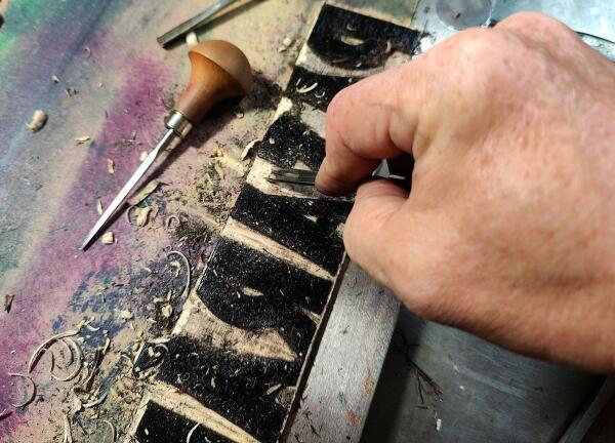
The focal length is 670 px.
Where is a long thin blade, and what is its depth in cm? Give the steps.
Position in the image: (128, 187)
Opposite edges: (80, 248), (172, 130)
Span in the image = √((172 - 80)² + (248 - 130)²) = 150 px
Actual span ≈ 7.1 cm
Distance from the camera = focal length × actual span / span in the image = 670 × 7.1 / 150 = 31.7 cm
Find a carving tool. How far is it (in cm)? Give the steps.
Position in the image: (193, 106)
Opposite edges: (82, 249), (238, 48)
Span in the image = √((238 - 82)² + (249 - 48)²) = 254 px
Actual span ≈ 11.8 cm
Distance from the camera = focal length × actual span / span in the image = 670 × 11.8 / 254 = 31.1 cm
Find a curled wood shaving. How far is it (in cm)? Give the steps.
Position in the image: (52, 340)
Opposite edges: (28, 363), (85, 320)
Span in the image = √((85 - 28)² + (363 - 320)²) = 71 px
Actual span ≈ 3.2 cm
Distance from the camera = focal length × actual span / span in the image = 670 × 3.2 / 71 = 30.2 cm
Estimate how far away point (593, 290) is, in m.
0.195
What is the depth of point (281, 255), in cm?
28.3
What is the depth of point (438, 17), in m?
0.320
